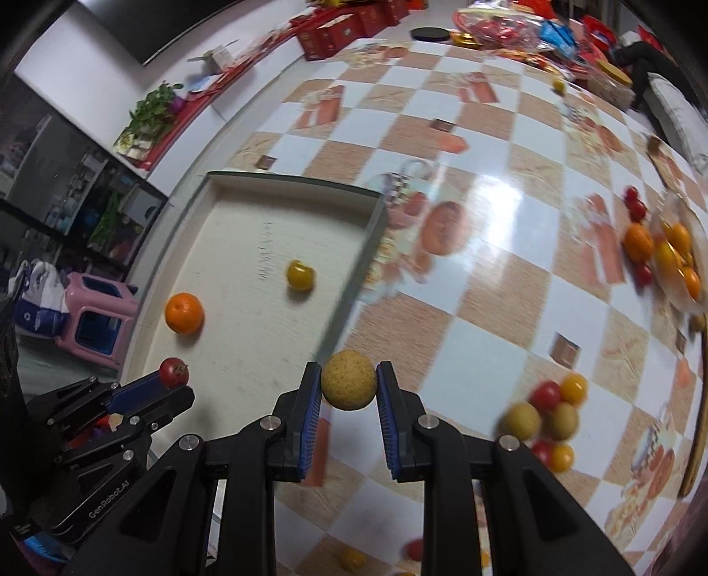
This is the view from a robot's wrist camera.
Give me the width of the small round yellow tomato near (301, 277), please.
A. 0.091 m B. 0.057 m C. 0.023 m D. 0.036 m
C

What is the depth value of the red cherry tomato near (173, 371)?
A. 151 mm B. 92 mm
A

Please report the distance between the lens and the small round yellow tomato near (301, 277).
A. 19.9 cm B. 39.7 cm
A

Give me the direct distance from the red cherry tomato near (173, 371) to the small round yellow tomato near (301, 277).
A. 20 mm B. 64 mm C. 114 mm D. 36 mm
C

